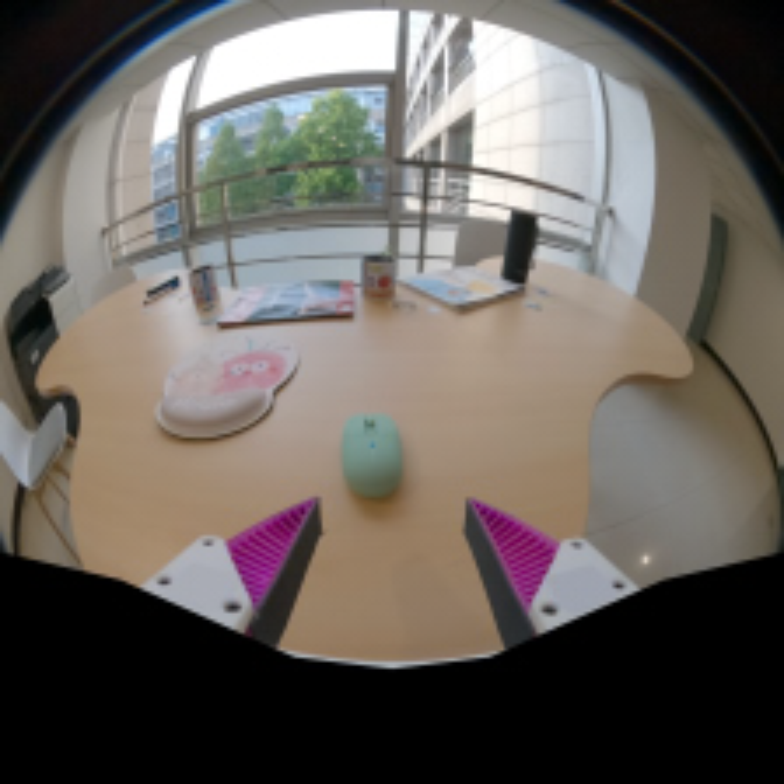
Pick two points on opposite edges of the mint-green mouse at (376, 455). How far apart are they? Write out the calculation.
Real size ≈ 5.1 cm
Opposite edges: (344, 455), (400, 455)
Size in pixels = 400 − 344 = 56 px
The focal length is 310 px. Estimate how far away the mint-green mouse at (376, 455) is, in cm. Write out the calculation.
Distance = focal length × real size / size in pixels = 310 × 5.1 / 56 = 28.2 cm
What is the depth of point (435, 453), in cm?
31.9
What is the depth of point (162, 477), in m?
0.26
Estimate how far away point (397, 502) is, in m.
0.27
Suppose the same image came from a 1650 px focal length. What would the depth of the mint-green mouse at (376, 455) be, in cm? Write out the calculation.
Distance = focal length × real size / size in pixels = 1650 × 5.1 / 56 = 150.3 cm
